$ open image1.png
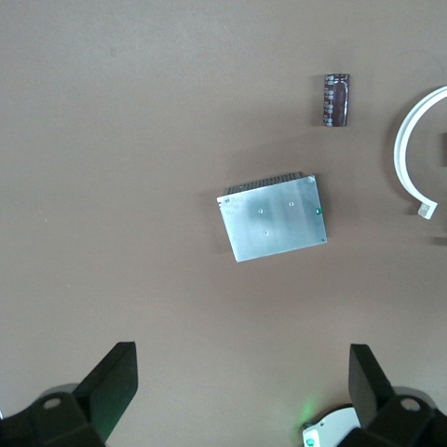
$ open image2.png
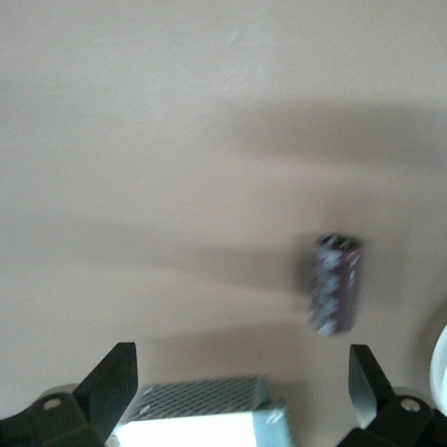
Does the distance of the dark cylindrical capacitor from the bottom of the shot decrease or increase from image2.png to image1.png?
Increase

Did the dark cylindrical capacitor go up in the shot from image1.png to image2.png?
No

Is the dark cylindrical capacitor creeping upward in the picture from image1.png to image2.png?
No

